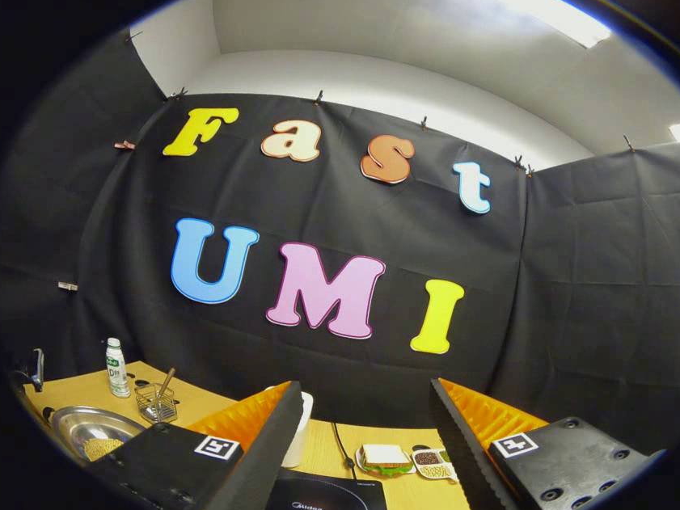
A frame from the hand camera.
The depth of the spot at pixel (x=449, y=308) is 94.2 centimetres.
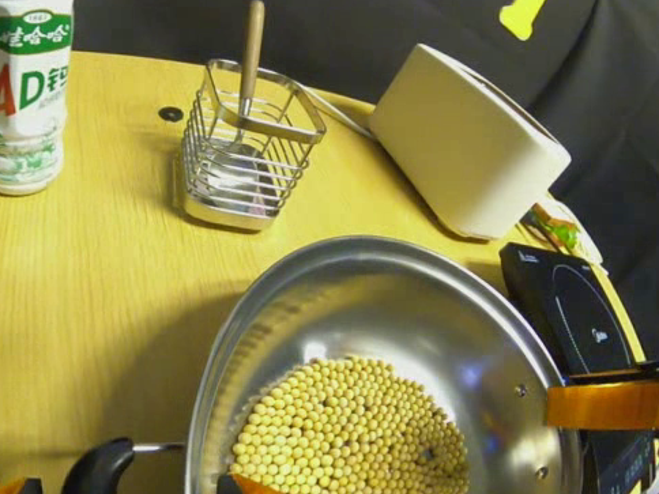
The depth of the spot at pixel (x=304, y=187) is 41.8 centimetres.
